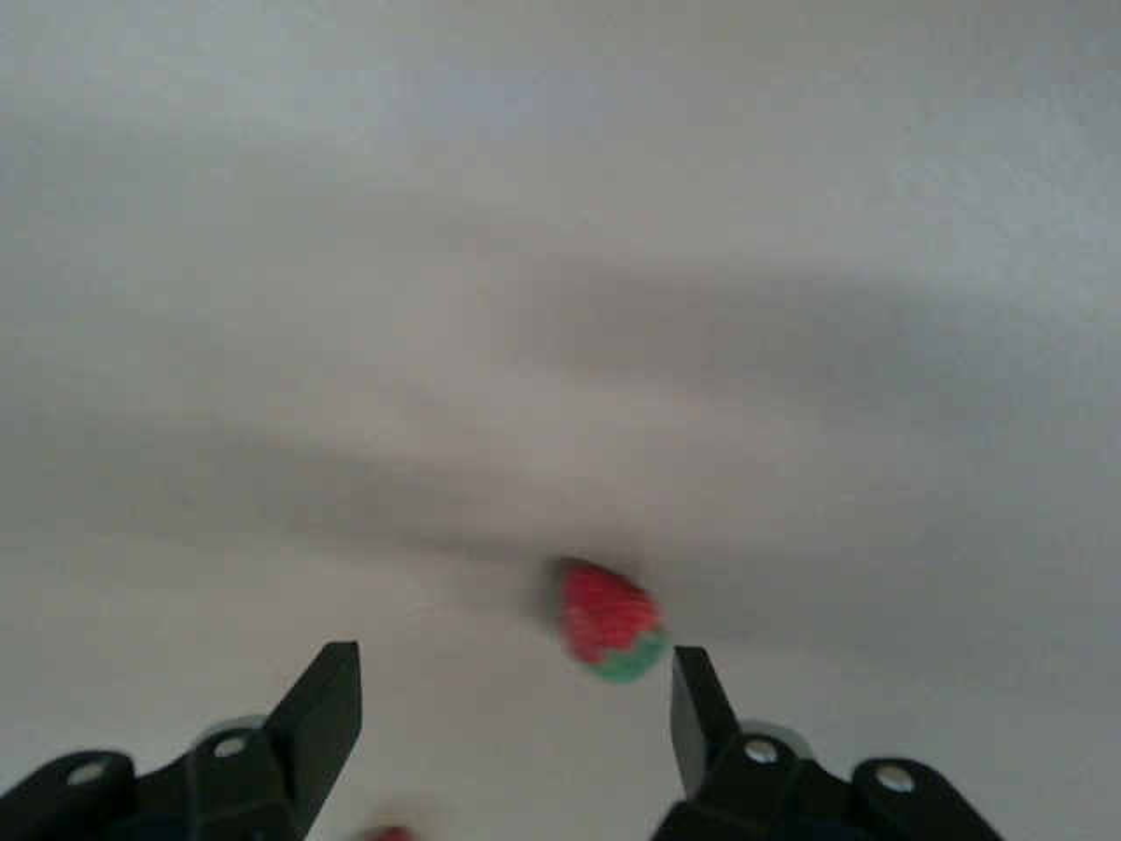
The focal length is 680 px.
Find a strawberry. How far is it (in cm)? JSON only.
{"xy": [612, 624], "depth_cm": 21.5}
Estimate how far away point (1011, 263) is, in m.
0.199
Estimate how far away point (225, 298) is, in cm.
20.4
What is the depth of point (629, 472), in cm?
22.3
